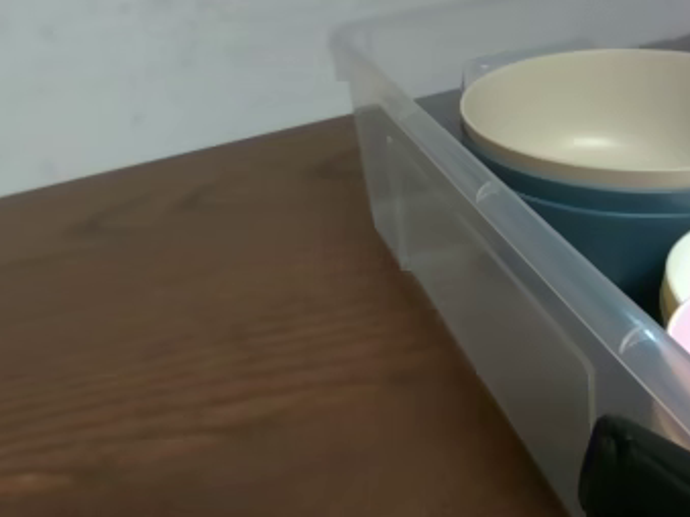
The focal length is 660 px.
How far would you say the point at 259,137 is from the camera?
0.623m

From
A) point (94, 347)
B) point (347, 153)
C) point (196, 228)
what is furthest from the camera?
point (347, 153)

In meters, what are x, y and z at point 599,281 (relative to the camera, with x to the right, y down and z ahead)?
(0.066, 0.006, 0.185)

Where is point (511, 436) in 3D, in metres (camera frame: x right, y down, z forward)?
(0.074, 0.080, 0.318)

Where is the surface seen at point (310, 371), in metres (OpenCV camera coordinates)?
(-0.020, 0.060, 0.361)

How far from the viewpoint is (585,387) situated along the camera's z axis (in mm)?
215

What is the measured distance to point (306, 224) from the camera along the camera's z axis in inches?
19.14

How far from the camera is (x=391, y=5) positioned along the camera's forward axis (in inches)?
23.39

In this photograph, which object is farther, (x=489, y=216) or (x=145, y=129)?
(x=145, y=129)

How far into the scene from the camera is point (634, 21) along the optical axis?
0.461 metres

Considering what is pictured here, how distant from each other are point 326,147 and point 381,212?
0.166 metres

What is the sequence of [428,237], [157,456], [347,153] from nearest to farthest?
1. [157,456]
2. [428,237]
3. [347,153]

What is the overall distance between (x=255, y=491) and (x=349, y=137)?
376 millimetres

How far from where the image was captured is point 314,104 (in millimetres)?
623

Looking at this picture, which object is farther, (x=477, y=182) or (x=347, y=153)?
(x=347, y=153)

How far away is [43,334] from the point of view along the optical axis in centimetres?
39.9

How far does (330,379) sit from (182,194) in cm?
25.6

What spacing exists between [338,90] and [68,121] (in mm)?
251

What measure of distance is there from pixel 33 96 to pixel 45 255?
5.94 inches

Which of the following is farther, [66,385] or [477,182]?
[66,385]

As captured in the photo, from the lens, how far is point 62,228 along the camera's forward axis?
1.667 ft

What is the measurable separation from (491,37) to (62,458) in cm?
35.8

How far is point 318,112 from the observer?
0.629 m
